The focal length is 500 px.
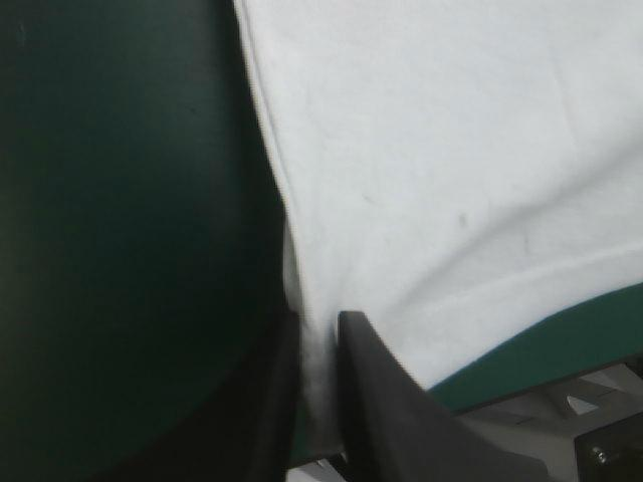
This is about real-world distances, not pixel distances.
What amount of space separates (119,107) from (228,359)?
0.091 meters

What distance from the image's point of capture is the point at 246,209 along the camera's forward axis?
0.170 m

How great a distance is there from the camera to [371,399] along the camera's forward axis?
0.260ft

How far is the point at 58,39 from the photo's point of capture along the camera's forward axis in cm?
15.3

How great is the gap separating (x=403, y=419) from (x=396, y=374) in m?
0.014

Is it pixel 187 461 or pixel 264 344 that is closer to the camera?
pixel 187 461

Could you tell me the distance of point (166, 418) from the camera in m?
0.170

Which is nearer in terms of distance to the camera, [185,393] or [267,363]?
[267,363]

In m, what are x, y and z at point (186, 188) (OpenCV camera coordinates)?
(-0.044, -0.009, 0.165)

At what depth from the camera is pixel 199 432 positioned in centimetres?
7.0

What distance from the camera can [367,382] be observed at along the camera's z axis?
0.084 metres

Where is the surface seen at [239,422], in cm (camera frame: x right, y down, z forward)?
(-1.1, 3.0, 7.2)

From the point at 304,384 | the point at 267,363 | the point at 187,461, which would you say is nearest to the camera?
the point at 187,461

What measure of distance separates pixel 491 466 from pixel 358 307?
99 mm

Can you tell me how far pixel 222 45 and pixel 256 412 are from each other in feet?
0.412

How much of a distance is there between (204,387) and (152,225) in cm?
5.8

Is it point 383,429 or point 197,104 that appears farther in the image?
point 197,104

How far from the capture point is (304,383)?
0.132 meters

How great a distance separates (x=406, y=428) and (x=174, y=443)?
0.032m

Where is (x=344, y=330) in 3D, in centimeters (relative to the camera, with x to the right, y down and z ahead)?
(0.5, 2.4, 10.4)

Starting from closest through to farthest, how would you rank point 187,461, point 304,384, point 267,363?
point 187,461 → point 267,363 → point 304,384

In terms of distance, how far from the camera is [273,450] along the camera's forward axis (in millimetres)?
65

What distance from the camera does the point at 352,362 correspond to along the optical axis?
0.092m
